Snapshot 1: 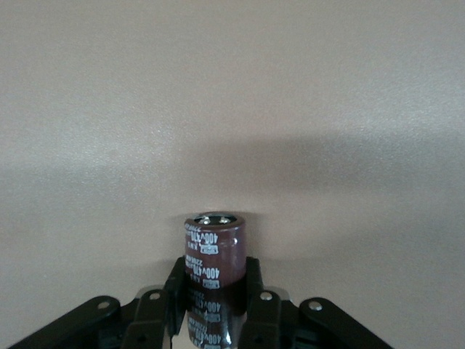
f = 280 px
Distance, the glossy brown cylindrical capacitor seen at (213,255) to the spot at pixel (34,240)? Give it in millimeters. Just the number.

112

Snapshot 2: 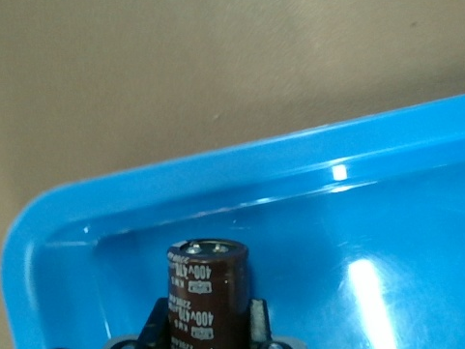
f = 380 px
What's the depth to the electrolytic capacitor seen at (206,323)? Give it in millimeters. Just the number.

126

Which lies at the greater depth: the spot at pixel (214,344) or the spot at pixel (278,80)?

spot at pixel (278,80)

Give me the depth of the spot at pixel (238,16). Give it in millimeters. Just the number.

164

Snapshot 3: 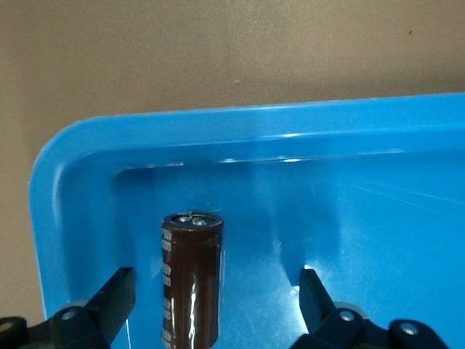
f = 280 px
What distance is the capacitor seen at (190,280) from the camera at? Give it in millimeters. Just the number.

126

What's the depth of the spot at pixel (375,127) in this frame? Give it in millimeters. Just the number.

114

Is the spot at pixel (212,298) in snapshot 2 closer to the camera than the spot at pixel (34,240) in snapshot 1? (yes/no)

Yes

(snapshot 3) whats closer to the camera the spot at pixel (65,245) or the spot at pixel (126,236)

spot at pixel (65,245)

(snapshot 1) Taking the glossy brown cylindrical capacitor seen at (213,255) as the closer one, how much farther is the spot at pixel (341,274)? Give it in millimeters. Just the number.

31

